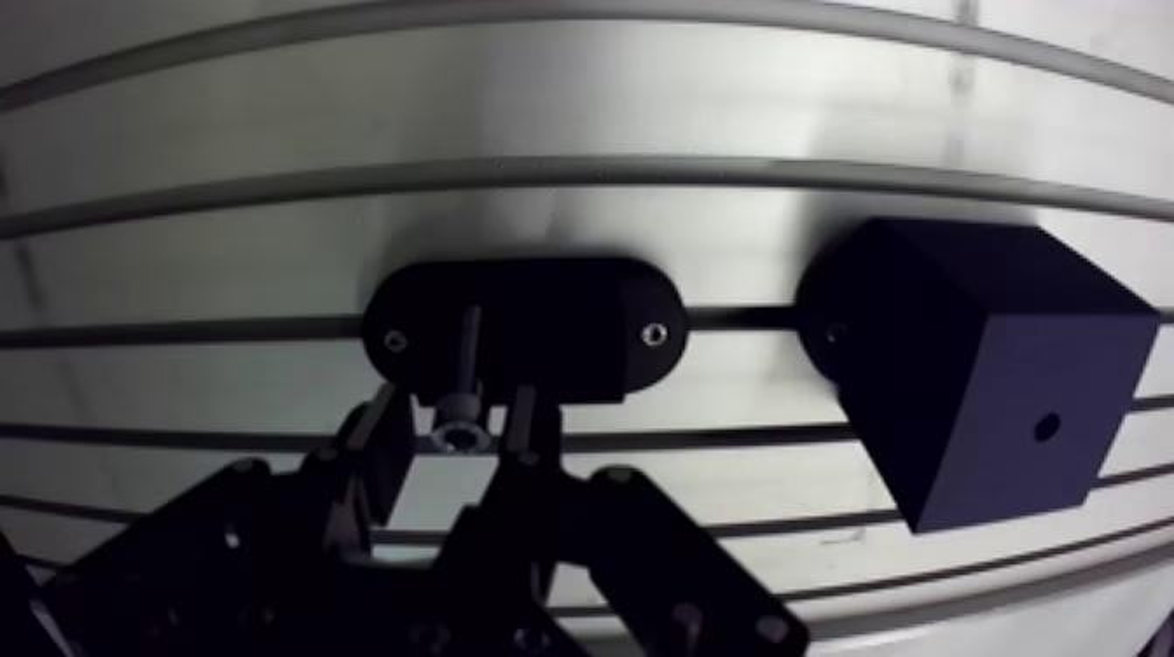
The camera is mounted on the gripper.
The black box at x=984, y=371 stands 7.1 centimeters high.
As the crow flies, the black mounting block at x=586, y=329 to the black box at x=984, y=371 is 11.5 centimeters.
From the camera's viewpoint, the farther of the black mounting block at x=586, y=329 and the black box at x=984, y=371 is the black mounting block.
